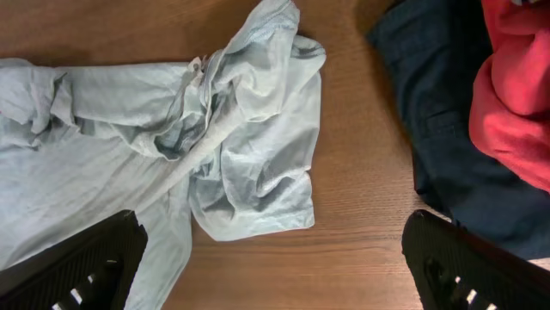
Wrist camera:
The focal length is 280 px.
Input: How far do I shift left or right to line up with the cloth located at (x=167, y=140)?
Output: 4.5 in to the left
Input: How far ahead along the tool axis is the cloth located at (x=167, y=140) from the TCP?
Output: 8.1 in
Input: quick check: the navy garment located at (x=428, y=37) left or right of the tool tip
Output: right
Input: 2.6 in forward along the gripper axis — would that still leave it short of the navy garment located at (x=428, y=37)? (yes/no)
Output: yes
